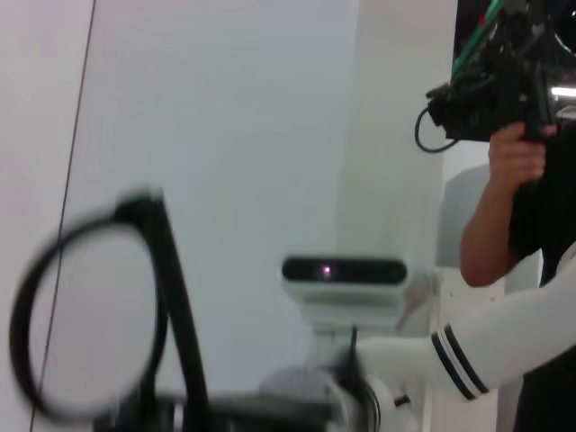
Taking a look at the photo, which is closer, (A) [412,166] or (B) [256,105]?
(B) [256,105]

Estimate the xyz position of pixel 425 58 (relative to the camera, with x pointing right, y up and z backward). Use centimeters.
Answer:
(34.8, 38.8, -134.2)

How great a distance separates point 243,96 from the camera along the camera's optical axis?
0.717 metres

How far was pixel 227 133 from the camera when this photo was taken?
714 millimetres

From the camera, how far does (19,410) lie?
2.218 feet

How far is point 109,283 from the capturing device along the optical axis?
70.0cm

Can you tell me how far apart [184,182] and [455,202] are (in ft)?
2.916

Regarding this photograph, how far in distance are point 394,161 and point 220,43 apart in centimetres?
71.2

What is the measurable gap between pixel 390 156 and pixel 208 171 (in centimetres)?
71.8

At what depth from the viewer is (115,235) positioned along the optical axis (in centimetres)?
70.6

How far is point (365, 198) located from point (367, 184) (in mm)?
33

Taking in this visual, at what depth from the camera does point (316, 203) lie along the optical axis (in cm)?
72.0

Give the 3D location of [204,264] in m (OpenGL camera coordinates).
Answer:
(-0.100, -0.059, -0.707)

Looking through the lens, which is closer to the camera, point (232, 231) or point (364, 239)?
point (232, 231)

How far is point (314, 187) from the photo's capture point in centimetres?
72.1

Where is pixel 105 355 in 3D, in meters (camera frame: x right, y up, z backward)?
(-0.223, -0.173, -0.700)

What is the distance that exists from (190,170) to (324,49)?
0.780 ft

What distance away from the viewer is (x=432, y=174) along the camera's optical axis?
135.1cm

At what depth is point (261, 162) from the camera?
2.349 feet

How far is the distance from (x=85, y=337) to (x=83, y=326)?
0.014m

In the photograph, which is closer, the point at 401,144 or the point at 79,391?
the point at 79,391
